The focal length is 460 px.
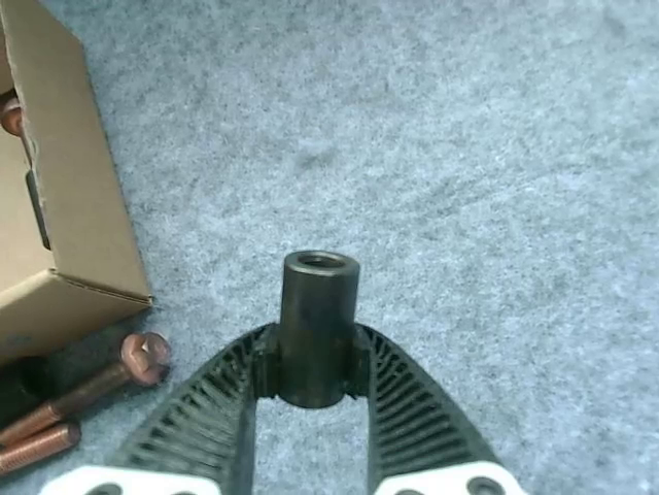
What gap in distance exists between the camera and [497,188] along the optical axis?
171mm

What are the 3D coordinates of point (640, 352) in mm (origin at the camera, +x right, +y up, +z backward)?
(95, -33, -148)

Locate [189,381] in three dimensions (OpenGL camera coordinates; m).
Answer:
(-0.032, -0.028, -0.098)

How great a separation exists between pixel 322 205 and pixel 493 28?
10.0 cm

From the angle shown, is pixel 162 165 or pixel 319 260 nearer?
pixel 319 260

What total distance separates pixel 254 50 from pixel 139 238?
98 mm

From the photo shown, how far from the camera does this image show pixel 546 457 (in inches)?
5.72

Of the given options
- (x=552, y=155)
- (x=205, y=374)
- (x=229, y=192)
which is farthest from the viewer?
(x=229, y=192)

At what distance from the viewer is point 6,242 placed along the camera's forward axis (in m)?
0.21

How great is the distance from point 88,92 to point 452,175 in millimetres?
170

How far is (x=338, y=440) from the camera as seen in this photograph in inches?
6.22

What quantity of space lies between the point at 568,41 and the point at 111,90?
0.20 metres

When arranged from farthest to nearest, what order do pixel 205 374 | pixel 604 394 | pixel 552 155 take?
pixel 552 155
pixel 604 394
pixel 205 374

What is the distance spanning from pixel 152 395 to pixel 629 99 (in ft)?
0.68

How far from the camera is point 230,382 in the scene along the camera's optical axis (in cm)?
9.9

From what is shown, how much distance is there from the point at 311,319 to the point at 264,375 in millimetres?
18

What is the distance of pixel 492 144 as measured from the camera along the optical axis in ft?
0.58

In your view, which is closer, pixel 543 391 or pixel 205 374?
pixel 205 374

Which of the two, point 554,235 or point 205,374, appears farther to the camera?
point 554,235

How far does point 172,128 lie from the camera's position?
8.20 inches

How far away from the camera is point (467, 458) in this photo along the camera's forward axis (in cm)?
8.1

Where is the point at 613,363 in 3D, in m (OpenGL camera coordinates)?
(0.087, -0.037, -0.149)

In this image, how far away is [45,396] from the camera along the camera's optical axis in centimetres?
17.8
